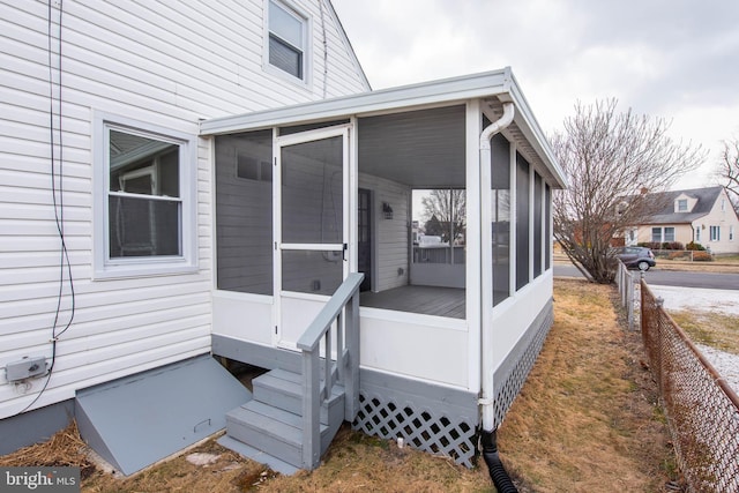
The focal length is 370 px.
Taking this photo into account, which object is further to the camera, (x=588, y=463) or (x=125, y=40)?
(x=125, y=40)

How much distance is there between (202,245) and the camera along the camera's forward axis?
158 inches

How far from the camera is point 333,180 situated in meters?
3.19

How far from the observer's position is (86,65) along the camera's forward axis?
124 inches

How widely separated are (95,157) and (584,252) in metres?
13.9

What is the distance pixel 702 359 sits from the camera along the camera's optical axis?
2.32m

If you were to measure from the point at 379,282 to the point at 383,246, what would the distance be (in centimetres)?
66

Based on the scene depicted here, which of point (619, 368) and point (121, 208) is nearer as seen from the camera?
point (121, 208)

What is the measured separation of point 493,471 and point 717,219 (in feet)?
115

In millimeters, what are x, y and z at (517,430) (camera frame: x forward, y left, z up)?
(3184, -1294, -1601)

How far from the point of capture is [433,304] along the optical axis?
4543 millimetres

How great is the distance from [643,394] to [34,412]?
5.67 m

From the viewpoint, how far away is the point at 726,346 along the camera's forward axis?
525 cm

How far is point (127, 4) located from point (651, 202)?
14.7 meters

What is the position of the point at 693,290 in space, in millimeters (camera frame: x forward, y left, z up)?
(10750, -9534, -1292)

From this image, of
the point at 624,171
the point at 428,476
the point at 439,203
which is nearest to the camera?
the point at 428,476

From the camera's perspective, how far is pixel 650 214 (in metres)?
12.5

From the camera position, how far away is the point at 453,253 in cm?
630

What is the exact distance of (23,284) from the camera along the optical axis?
2775 mm

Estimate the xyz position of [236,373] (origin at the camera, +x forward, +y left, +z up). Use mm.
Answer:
(4395, 1605, -1528)

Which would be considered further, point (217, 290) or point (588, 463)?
point (217, 290)

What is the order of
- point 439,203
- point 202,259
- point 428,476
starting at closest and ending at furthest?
point 428,476 < point 202,259 < point 439,203

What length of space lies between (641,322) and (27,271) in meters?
7.92
